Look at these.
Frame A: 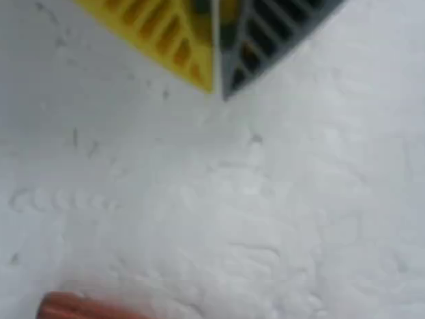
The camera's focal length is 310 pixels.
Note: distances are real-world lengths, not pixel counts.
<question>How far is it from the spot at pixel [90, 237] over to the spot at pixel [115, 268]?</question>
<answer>19 millimeters</answer>
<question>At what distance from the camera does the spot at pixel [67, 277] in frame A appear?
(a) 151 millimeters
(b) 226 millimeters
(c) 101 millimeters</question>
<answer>a</answer>
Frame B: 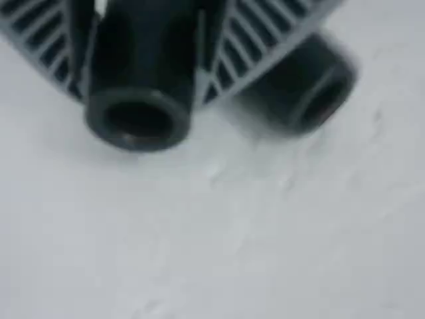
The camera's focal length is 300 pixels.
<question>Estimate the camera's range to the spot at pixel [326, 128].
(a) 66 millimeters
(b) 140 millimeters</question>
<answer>b</answer>
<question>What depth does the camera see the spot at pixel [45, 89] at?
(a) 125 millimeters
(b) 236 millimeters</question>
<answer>a</answer>
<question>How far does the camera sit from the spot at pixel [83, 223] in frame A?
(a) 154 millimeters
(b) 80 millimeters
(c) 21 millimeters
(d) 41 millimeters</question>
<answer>a</answer>
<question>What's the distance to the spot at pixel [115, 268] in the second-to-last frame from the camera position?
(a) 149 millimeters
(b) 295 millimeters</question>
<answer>a</answer>
